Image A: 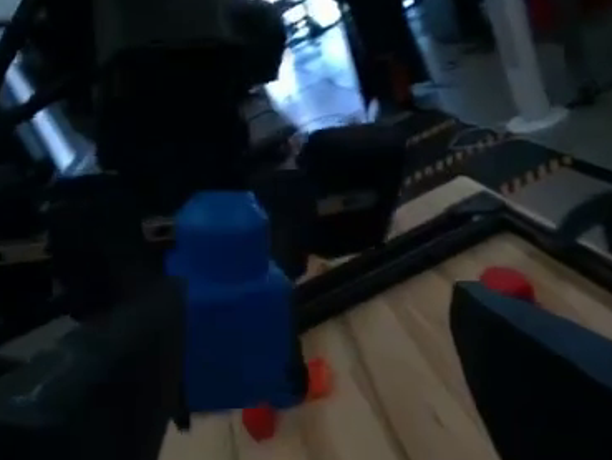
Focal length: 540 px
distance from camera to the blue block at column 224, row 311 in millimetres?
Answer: approximately 142 mm
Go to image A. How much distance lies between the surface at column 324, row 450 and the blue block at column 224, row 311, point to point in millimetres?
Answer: approximately 400 mm
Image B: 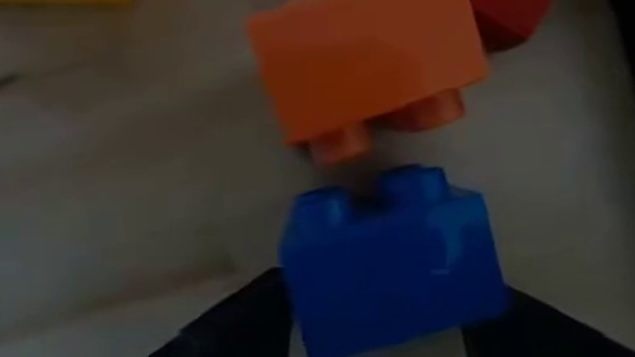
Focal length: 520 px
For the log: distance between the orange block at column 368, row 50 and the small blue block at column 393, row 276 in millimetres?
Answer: approximately 34 mm
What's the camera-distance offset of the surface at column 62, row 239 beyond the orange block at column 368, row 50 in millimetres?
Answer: approximately 32 mm
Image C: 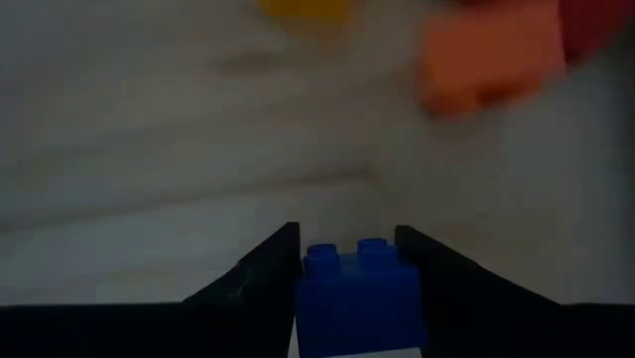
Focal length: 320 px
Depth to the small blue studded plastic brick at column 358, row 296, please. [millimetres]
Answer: approximately 77 mm
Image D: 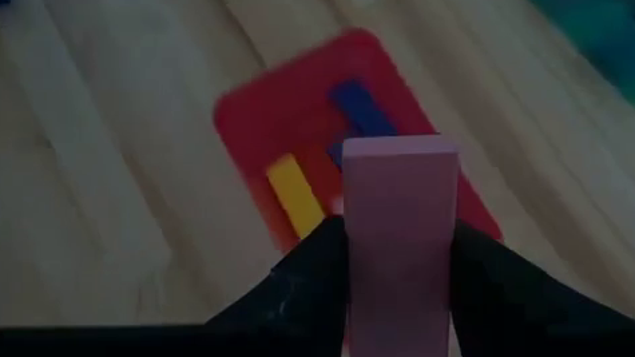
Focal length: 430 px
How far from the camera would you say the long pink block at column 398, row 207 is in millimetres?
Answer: approximately 91 mm
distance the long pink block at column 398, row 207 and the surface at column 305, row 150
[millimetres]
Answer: approximately 252 mm
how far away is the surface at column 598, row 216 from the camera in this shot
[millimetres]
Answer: approximately 321 mm
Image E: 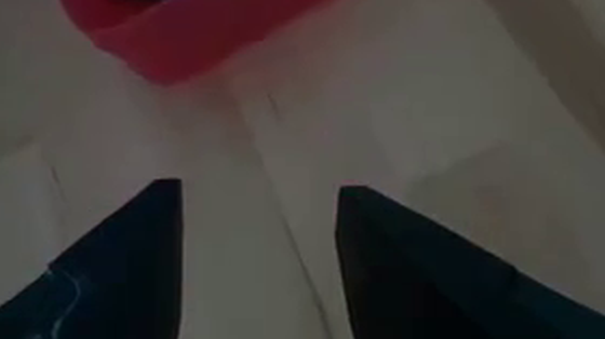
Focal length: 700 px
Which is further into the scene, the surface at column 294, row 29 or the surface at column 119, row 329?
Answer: the surface at column 294, row 29
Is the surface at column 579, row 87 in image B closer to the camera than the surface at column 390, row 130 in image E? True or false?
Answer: true
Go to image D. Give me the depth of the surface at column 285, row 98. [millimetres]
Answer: approximately 331 mm
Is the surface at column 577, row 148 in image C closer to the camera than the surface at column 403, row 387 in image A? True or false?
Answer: true
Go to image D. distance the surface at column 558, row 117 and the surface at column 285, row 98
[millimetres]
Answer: approximately 222 mm
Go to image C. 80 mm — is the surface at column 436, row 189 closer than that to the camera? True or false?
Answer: false
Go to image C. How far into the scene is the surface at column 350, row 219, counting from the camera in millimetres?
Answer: approximately 124 mm
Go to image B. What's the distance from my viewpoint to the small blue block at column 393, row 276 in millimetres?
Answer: approximately 79 mm
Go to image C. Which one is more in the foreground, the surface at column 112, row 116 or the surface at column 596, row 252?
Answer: the surface at column 596, row 252
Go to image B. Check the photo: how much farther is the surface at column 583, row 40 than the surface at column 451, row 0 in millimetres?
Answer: approximately 32 mm
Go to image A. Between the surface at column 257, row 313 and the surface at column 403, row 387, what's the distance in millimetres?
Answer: approximately 416 mm
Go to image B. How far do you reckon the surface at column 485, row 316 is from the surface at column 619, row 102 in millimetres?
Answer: approximately 61 mm
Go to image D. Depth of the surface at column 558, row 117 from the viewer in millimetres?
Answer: approximately 338 mm
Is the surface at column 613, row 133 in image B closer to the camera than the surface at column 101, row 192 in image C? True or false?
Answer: true
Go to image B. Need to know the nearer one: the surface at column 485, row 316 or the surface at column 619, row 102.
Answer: the surface at column 485, row 316
